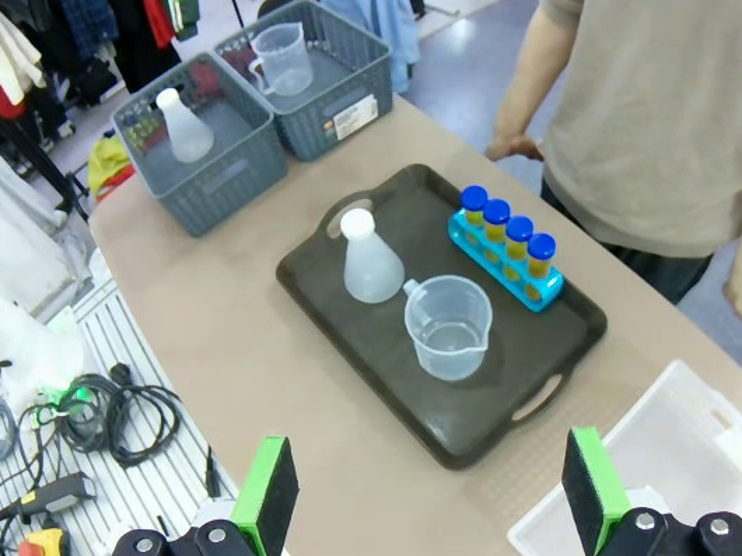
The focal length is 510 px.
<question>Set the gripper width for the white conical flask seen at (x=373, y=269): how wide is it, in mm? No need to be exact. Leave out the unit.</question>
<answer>67</answer>
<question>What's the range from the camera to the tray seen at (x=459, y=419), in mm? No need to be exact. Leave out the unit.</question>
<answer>616</answer>
